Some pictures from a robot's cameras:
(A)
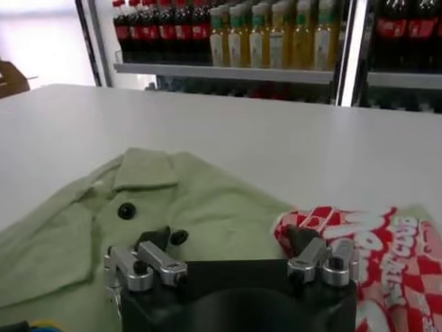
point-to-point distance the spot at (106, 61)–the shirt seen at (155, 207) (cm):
206
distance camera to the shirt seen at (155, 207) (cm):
28
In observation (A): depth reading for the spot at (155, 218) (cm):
26
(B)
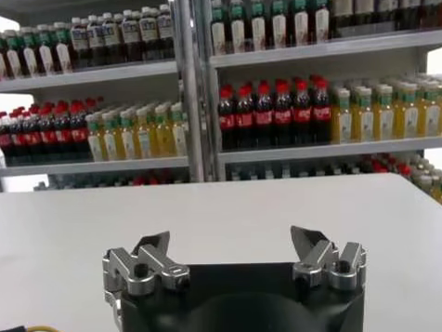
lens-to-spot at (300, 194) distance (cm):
56
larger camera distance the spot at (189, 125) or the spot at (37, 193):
spot at (189, 125)
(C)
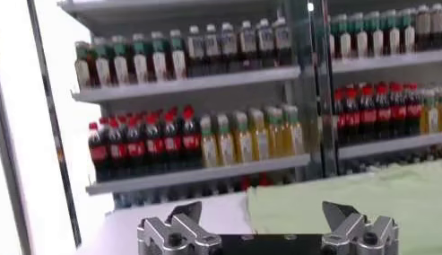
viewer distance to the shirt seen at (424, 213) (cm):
40
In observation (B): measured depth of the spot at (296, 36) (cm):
108
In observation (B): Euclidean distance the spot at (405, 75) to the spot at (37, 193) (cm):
144
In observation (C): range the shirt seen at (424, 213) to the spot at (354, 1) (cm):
92
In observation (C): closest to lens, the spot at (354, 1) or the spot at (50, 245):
spot at (354, 1)
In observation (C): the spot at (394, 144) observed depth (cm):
94
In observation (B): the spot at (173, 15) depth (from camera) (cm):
98
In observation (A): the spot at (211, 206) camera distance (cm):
27
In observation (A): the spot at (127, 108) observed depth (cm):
52
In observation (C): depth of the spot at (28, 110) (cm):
172
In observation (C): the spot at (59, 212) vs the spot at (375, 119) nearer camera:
spot at (375, 119)
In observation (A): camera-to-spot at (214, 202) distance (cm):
28
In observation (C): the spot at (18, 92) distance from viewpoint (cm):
170
